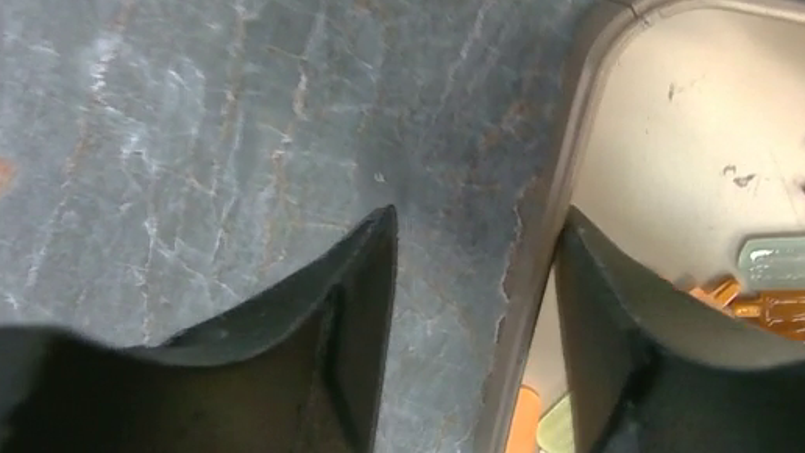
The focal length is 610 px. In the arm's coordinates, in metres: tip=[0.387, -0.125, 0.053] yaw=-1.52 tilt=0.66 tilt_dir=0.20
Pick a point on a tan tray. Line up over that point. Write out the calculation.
Tan tray: pixel (707, 92)
Spot straight below the gripper: (491, 175)
Gap right in the picture: about 0.062 m
Gap up in the picture: about 0.026 m
Picture right, in the arm's axes = (cos(yaw), sin(yaw)) = (cos(-1.52), sin(-1.52)) = (0.051, -0.999)
Picture up, in the arm's axes = (-sin(yaw), cos(yaw)) = (0.999, 0.051)
Move = gap right * picture right + gap up * picture up = 0.062 * (0.051, -0.999) + 0.026 * (0.999, 0.051) = (0.029, -0.061) m
New position = tip + move = (0.387, -0.125) + (0.029, -0.061) = (0.416, -0.186) m
Distance to move = sqrt(0.029^2 + (-0.061)^2) = 0.068 m
Lined up before moving (within 0.02 m)? 0.068 >= 0.02, so no
